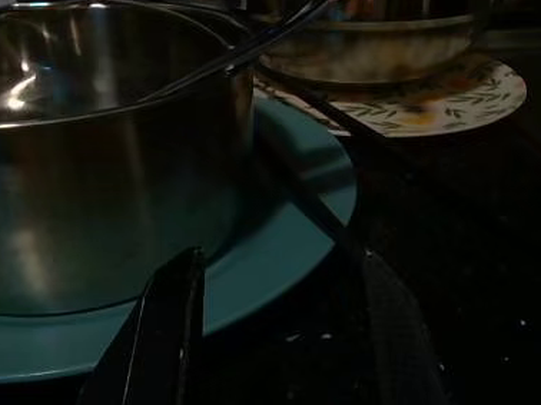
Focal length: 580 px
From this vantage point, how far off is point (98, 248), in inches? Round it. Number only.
7
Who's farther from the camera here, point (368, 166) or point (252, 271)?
point (368, 166)
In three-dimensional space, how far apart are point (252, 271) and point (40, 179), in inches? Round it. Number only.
3
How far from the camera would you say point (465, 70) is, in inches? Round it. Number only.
15
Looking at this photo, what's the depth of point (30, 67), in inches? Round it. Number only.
10
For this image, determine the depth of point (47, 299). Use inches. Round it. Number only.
7
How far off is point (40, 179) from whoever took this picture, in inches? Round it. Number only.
6
